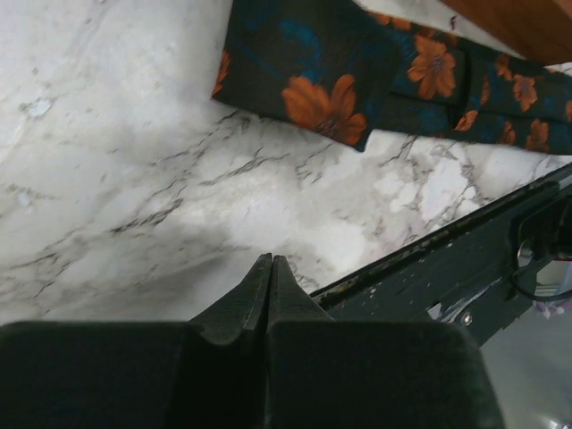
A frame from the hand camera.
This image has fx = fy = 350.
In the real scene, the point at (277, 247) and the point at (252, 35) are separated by 10.0 cm, point to point.
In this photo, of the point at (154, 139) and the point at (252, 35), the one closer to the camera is the point at (252, 35).
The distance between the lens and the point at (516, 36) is 24.7 cm.
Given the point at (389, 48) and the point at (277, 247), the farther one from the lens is the point at (277, 247).
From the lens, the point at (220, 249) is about 16.2 cm away.
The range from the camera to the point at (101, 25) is 12.1 cm.
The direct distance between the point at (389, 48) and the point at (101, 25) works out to 10.6 cm.
